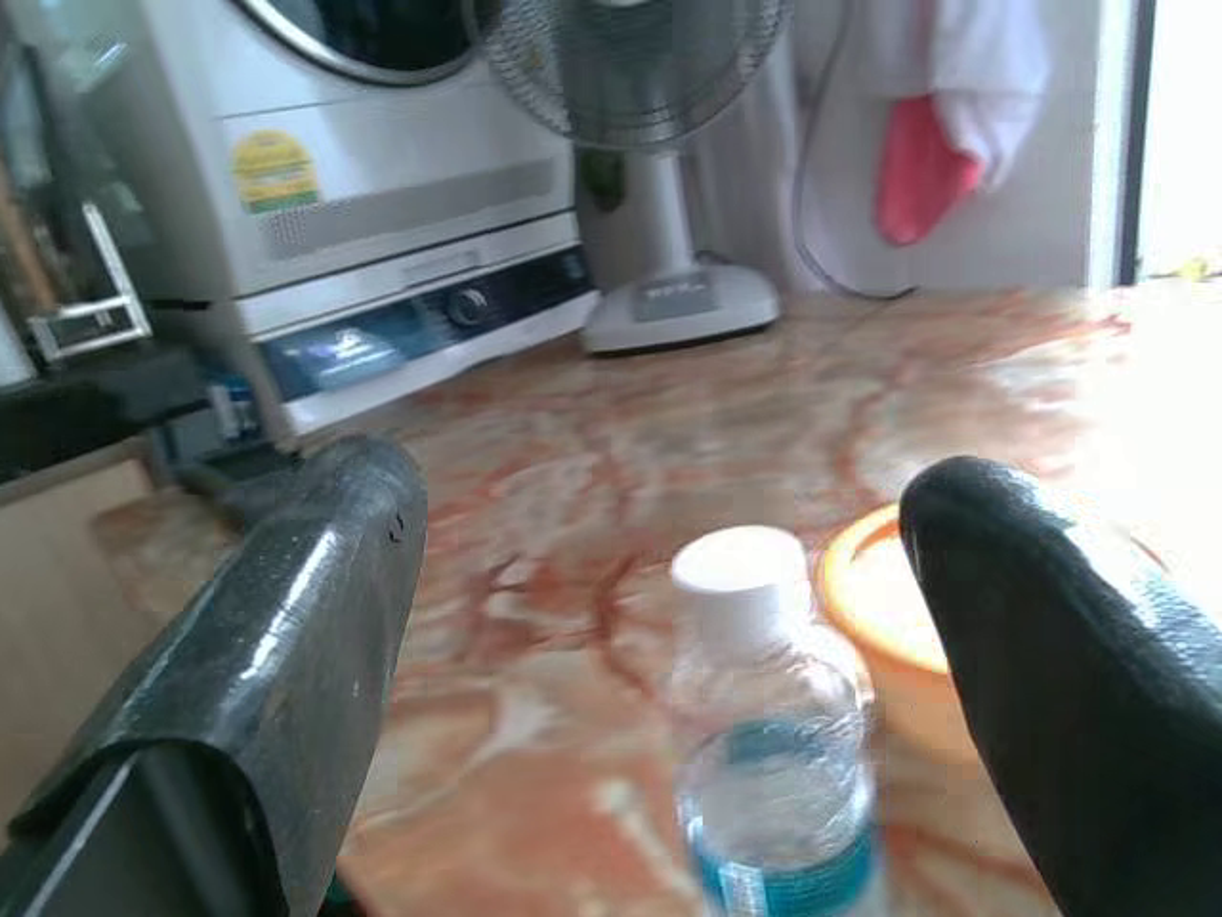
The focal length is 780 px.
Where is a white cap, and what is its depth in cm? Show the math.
Pixel: (739, 577)
Edges: (686, 608), (806, 568)
Size in pixels = sqrt((806 - 686)^2 + (608 - 568)^2) = 126 px
Real size ≈ 2.9 cm
Distance = focal length * real size / size in pixels = 780 * 2.9 / 126 = 18.0 cm
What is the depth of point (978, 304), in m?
0.826
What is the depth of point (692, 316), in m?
0.874
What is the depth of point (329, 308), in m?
0.978
